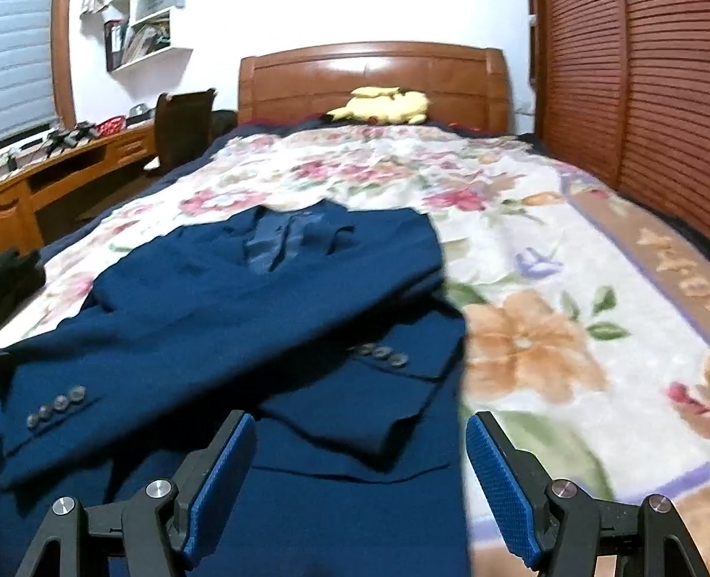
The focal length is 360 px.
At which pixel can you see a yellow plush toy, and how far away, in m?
(381, 105), 1.505 m

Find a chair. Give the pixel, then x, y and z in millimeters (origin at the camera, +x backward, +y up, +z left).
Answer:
(186,122), at (-1309, 724, 719)

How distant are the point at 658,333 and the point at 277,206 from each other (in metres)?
0.669

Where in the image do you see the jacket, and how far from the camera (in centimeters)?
(270, 335), 25.6 centimeters

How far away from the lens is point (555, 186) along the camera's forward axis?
63.0cm

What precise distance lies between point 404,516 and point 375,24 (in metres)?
2.049

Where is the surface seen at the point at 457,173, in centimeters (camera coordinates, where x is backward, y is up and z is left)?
(-84.7, 29.2, -25.4)

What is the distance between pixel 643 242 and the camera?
0.409 metres

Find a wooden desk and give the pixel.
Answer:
[14, 201]

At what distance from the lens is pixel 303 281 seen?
386mm

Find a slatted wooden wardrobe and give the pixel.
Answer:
(672, 102)

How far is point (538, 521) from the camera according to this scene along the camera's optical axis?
0.057 meters

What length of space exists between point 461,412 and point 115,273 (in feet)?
1.413

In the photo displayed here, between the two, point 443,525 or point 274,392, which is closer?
point 443,525

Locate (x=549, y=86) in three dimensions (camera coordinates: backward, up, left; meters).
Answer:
(-1.213, 0.897, -0.824)

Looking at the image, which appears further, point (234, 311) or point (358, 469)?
point (234, 311)

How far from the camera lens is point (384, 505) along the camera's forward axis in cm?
16.8

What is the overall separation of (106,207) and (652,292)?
1.705 m

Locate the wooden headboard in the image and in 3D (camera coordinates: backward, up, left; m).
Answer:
(369, 78), at (-1.606, 1.066, -0.068)

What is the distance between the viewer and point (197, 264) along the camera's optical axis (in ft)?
1.352

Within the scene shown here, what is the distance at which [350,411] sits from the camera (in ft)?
0.732

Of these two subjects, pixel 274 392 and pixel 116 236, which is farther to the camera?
pixel 116 236

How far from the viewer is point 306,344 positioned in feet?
0.863
